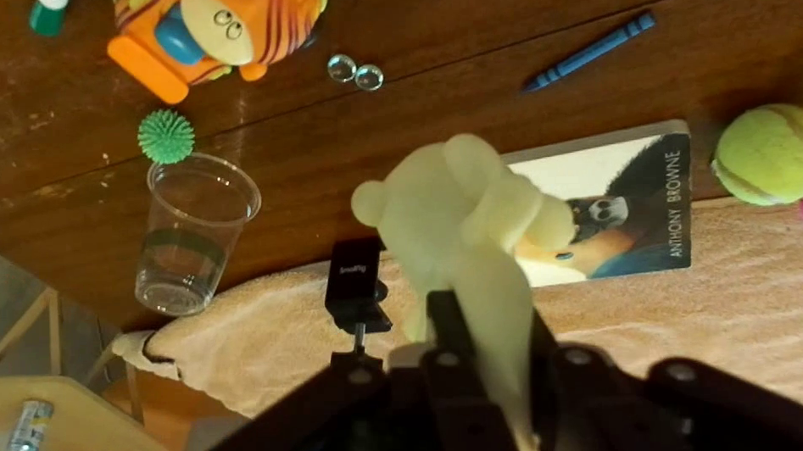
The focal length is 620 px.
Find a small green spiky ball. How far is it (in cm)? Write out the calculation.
Location: (165, 136)
Endpoints: (153, 111), (178, 161)
Size in pixels = sqrt((178 - 153)**2 + (161 - 111)**2) = 56 px
Physical size ~ 3.8 cm
Depth = focal length * physical size / size in pixels = 620 * 3.8 / 56 = 42.1 cm
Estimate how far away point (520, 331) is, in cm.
14.4
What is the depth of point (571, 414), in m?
0.114
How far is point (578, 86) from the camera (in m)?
0.396
